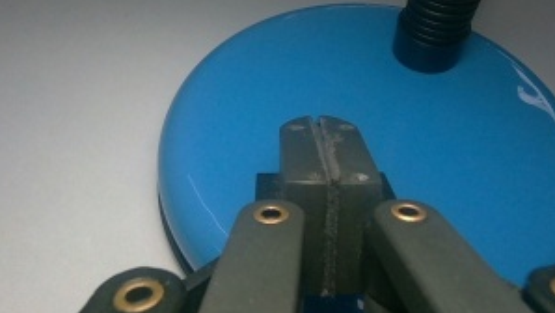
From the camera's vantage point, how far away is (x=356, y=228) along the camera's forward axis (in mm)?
80

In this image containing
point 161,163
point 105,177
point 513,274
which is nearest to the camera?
point 513,274

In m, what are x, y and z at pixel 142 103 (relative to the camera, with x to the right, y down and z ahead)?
(-0.055, -0.022, 0.167)

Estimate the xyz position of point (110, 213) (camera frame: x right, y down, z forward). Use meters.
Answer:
(-0.056, 0.019, 0.137)

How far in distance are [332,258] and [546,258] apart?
0.066 meters

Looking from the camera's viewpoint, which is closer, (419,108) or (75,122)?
(419,108)

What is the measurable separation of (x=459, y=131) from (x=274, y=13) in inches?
4.55

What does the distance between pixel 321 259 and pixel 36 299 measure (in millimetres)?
92

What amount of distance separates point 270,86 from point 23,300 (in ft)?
0.328

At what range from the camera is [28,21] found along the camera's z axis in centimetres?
19.7

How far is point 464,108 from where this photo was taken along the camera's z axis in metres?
0.132

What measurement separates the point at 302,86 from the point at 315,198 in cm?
6.6

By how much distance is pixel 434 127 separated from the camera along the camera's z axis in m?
0.128

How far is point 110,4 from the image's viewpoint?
0.206m

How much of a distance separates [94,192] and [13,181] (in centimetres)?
3.0

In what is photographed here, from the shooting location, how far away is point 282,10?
0.205 meters

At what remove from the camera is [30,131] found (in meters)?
0.157

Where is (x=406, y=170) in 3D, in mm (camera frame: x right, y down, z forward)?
(38, 4, 118)

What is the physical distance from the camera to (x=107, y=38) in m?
0.190

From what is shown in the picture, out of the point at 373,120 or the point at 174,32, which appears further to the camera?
the point at 174,32

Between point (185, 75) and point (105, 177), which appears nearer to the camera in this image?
point (105, 177)

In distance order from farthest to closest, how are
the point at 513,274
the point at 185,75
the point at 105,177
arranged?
the point at 185,75, the point at 105,177, the point at 513,274

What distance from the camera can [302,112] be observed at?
0.427ft
